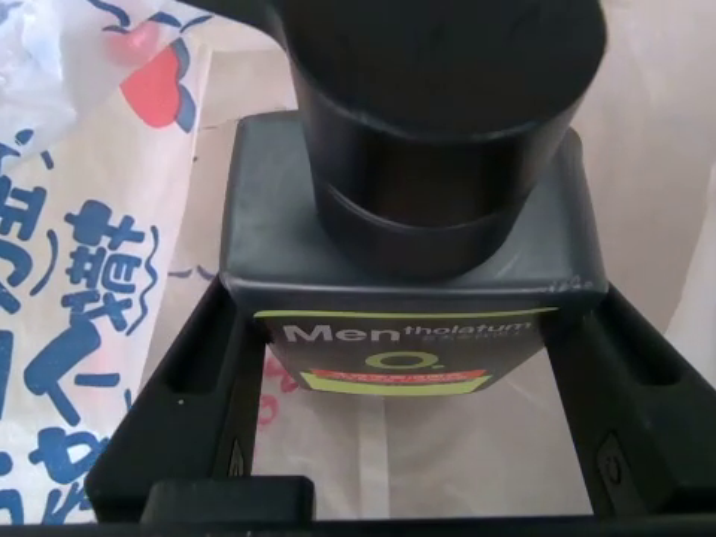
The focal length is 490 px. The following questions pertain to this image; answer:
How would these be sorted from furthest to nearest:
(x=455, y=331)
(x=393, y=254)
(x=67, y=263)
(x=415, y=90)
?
(x=67, y=263) → (x=455, y=331) → (x=393, y=254) → (x=415, y=90)

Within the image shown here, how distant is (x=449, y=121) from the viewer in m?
0.046

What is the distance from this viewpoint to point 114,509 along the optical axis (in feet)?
0.211

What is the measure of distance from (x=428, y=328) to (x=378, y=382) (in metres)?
0.047

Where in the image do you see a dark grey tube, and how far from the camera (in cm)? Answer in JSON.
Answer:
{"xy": [412, 269], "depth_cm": 7.3}

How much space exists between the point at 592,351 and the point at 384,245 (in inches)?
1.90

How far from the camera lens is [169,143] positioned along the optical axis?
0.156m

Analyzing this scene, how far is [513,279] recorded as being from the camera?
7.8 centimetres

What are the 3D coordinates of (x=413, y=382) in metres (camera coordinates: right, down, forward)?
(0.015, 0.031, 0.133)

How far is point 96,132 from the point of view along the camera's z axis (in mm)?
134

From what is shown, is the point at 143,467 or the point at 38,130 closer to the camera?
the point at 143,467

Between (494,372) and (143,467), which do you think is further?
(494,372)

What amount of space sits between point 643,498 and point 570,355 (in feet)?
0.101

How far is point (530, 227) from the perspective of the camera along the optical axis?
0.080 m

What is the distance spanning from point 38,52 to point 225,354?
0.253 feet

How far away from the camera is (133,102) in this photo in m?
0.142

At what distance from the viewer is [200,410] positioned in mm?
75

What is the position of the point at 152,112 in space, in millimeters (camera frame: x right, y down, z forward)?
(-64, -49, 149)
